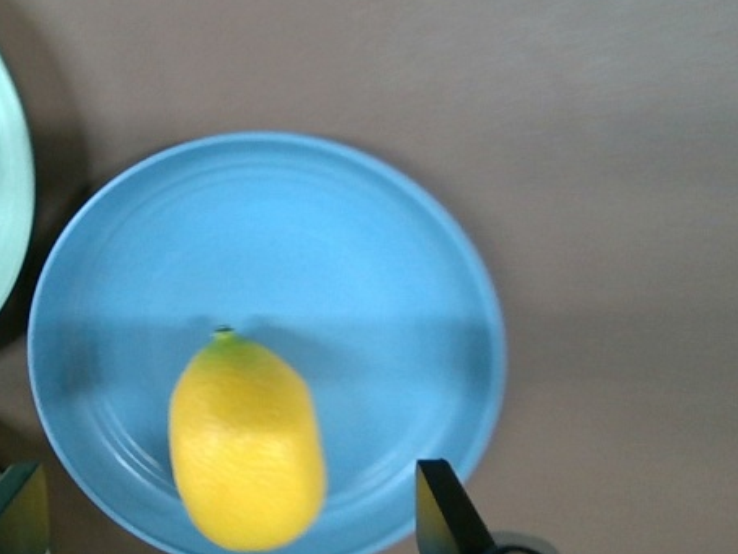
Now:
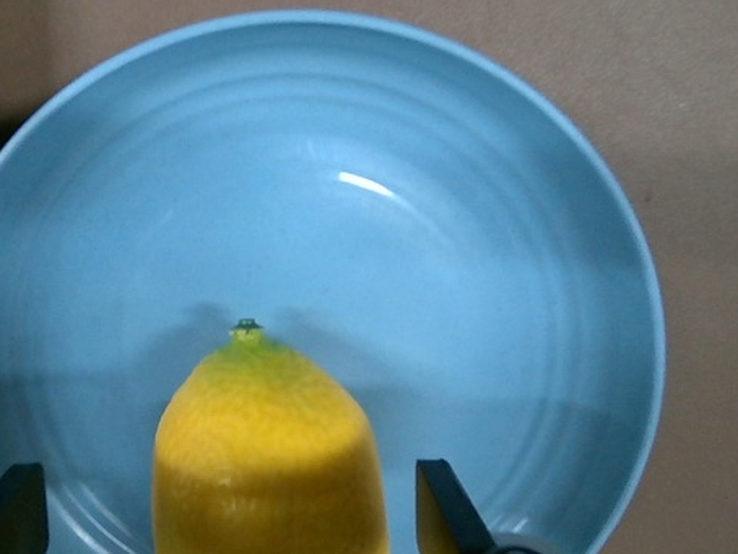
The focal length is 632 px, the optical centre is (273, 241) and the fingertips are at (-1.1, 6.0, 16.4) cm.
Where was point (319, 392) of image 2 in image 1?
[269, 368]
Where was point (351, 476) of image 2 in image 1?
[289, 420]
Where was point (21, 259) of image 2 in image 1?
[79, 295]
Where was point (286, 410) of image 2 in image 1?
[246, 381]
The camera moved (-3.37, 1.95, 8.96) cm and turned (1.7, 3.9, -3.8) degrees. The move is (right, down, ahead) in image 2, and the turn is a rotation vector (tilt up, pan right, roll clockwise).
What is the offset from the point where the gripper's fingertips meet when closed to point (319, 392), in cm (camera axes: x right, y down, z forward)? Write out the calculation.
In image 1: (269, 368)
Lens distortion: small
Corrected for the turn = (269, 368) rotated by (-1.7, -3.9, 3.8) degrees = (217, 386)
Shift in x = 217 - 319 = -102 px
Pixels from centre = 217 - 273 = -56 px
Depth = (focal length · move right - pixels from centre · move ahead) / shift = (632 · (-3.37) - (-56) · 8.96) / (-102) = (-2129.84 - (-501.76)) / (-102) = -1628.08 / (-102) = 16.0 cm
Right of the camera = (x - centre x) · depth / focal length = (319 - 273) · 16.0 / 632 = 1.2 cm
Down from the camera = (y - centre y) · depth / focal length = (392 - 241) · 16.0 / 632 = 3.8 cm
Offset = (right, down, depth) - fingertips = (1.2, 3.8, 16.0) - (-1.1, 6.0, 16.4) = (2.3, -2.2, -0.4) cm
Would the fingertips close on that exact spot? no
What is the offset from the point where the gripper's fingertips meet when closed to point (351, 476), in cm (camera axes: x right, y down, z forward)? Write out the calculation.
In image 1: (289, 420)
Lens distortion: small
Corrected for the turn = (289, 420) rotated by (-1.7, -3.9, 3.8) degrees = (233, 440)
Shift in x = 233 - 351 = -118 px
Pixels from centre = 233 - 273 = -40 px
Depth = (focal length · move right - pixels from centre · move ahead) / shift = (632 · (-3.37) - (-40) · 8.96) / (-118) = (-2129.84 - (-358.4)) / (-118) = -1771.44 / (-118) = 15.0 cm
Right of the camera = (x - centre x) · depth / focal length = (351 - 273) · 15.0 / 632 = 1.9 cm
Down from the camera = (y - centre y) · depth / focal length = (476 - 241) · 15.0 / 632 = 5.6 cm
Offset = (right, down, depth) - fingertips = (1.9, 5.6, 15.0) - (-1.1, 6.0, 16.4) = (3.0, -0.4, -1.4) cm
Would the fingertips close on that exact spot? maybe
